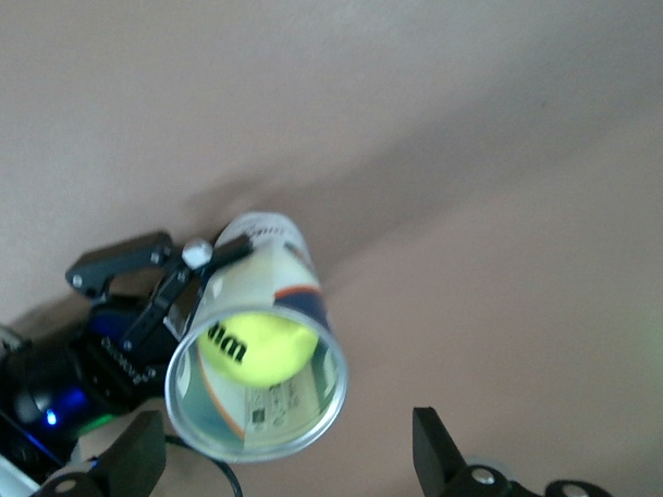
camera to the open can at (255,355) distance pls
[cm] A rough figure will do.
about 22 cm
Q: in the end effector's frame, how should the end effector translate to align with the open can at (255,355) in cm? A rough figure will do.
2 cm to the left; 0 cm up
